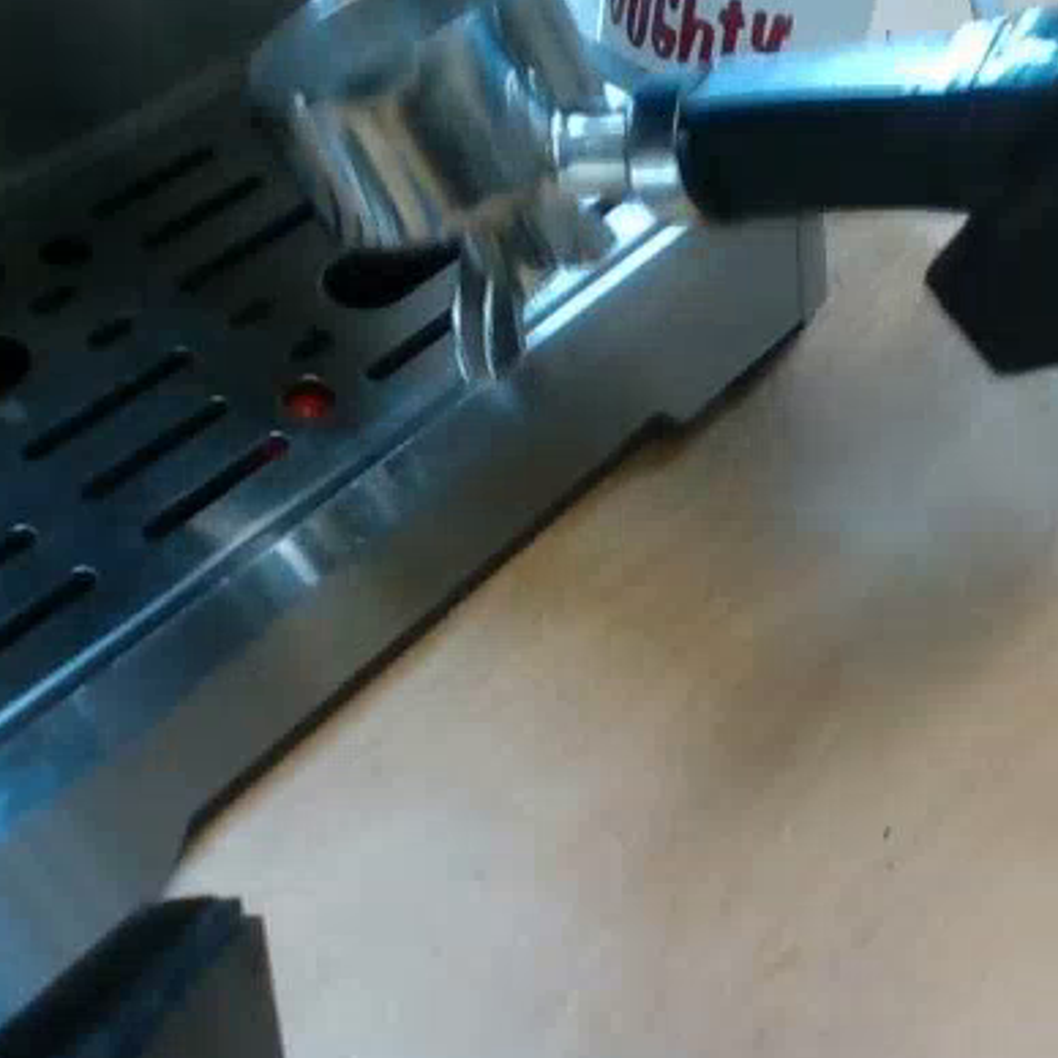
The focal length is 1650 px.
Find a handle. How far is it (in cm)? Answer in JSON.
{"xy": [917, 121], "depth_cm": 23.9}
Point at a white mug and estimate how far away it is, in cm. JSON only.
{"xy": [685, 4], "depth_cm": 46.3}
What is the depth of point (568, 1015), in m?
0.320
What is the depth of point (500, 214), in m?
0.275
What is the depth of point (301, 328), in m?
0.353
